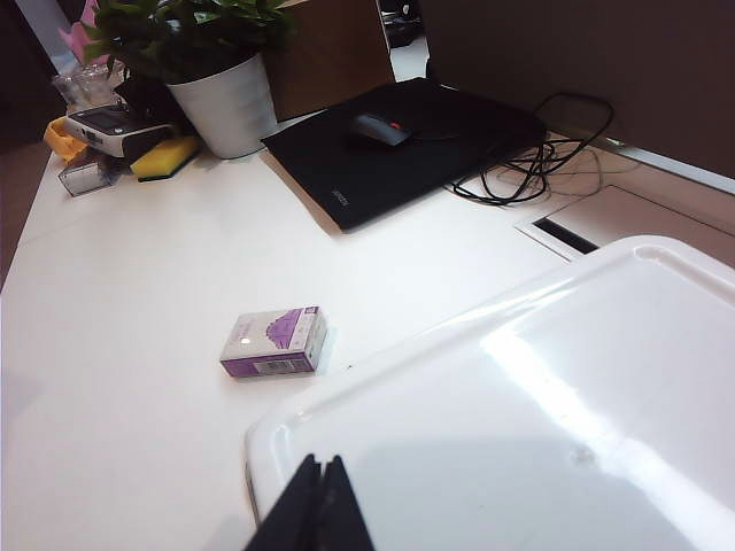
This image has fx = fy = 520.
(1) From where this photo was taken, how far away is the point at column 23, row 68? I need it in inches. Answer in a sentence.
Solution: The camera is separated from the point at column 23, row 68 by 134.5 in.
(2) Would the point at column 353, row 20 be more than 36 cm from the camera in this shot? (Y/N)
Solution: Y.
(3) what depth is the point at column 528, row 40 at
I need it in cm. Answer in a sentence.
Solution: From the lens, the point at column 528, row 40 is about 59.9 cm away.
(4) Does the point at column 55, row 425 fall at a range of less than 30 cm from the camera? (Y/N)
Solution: N.
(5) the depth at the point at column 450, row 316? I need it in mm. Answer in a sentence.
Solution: Relative to the camera, the point at column 450, row 316 sits at a depth of 434 mm.
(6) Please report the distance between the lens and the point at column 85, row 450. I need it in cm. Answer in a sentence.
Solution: The distance between the lens and the point at column 85, row 450 is 41.2 cm.
